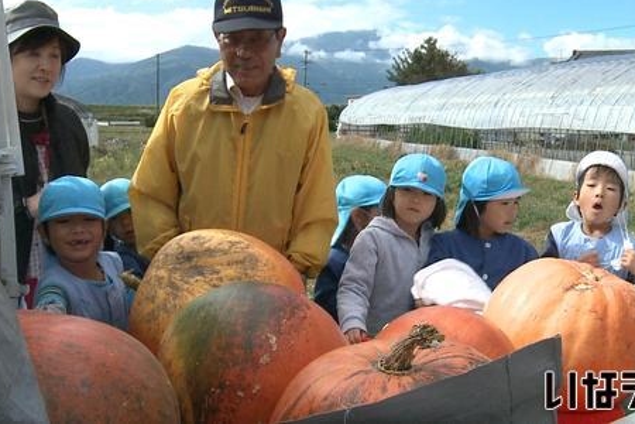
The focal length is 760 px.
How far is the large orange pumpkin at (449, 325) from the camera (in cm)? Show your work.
Opposite edges: (383, 327), (513, 349)
Actual span ~ 37.2 cm
Apparent span = sqrt((513 - 383)**2 + (349 - 327)**2) = 132 px
Distance = focal length * actual span / apparent span = 760 * 37.2 / 132 = 214.2 cm
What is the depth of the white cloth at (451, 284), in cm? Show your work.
Opposite edges: (412, 285), (491, 292)
Actual span ~ 32.2 cm
Apparent span = sqrt((491 - 412)**2 + (292 - 285)**2) = 79 px
Distance = focal length * actual span / apparent span = 760 * 32.2 / 79 = 309.8 cm
